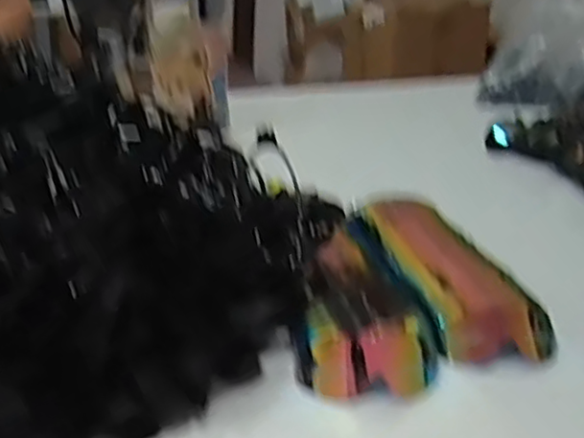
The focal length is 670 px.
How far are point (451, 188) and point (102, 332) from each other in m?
0.894

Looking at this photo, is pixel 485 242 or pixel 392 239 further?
pixel 485 242

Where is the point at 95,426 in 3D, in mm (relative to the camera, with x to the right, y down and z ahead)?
(-147, 155, 490)

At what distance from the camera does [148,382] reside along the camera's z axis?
516mm

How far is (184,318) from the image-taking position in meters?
0.560

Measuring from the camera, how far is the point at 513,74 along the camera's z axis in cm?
154.7

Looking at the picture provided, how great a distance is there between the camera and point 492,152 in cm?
118.1

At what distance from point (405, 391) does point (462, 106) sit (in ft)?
3.585

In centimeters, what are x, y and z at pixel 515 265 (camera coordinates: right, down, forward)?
(39.3, 8.2, 118.9)

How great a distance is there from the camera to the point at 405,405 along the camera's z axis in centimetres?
56.6

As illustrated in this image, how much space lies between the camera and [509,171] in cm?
114.4

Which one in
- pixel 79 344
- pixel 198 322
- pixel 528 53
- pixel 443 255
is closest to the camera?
pixel 79 344

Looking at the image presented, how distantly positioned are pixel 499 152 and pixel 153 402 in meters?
0.844

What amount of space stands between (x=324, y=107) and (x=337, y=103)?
3.6 centimetres

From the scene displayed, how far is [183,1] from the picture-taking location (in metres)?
1.125

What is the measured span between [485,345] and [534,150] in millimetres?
594

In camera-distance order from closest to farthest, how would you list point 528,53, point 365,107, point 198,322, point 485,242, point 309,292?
point 198,322 → point 309,292 → point 485,242 → point 528,53 → point 365,107

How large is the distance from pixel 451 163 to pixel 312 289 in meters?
0.713

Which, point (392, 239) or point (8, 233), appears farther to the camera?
point (392, 239)

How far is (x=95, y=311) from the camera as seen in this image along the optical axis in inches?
19.81

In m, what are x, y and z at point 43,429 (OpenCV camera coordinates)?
(-0.179, 0.152, 0.472)

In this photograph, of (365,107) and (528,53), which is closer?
(528,53)

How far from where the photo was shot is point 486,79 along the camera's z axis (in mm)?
1518
